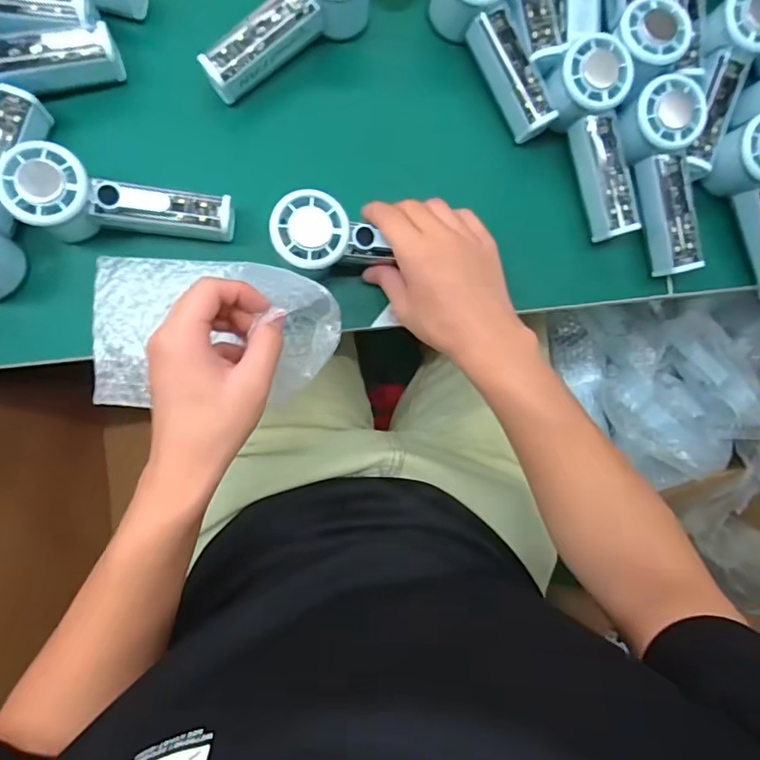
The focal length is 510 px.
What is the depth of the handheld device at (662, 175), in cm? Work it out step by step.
Endpoints: (662, 74), (662, 276)
Physical size ~ 16.9 cm
Size in the image = 276 - 74 = 202 px
Depth = focal length * physical size / size in the image = 510 * 16.9 / 202 = 42.7 cm
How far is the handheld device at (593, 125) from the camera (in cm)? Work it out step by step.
Endpoints: (589, 33), (598, 242)
Physical size ~ 17.5 cm
Size in the image = sqrt((598 - 589)**2 + (242 - 33)**2) = 209 px
Depth = focal length * physical size / size in the image = 510 * 17.5 / 209 = 42.7 cm
